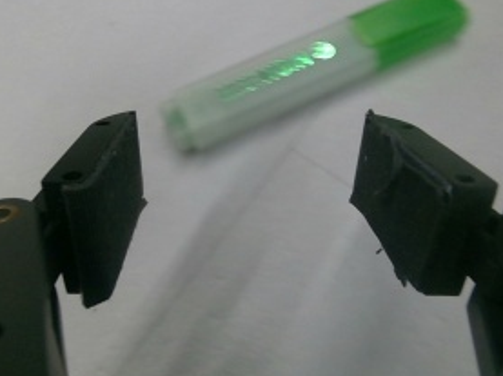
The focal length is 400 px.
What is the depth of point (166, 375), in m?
0.130
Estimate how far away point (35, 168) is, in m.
0.161
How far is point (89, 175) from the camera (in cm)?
8.0
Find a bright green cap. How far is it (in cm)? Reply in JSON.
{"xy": [416, 20], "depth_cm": 14.5}
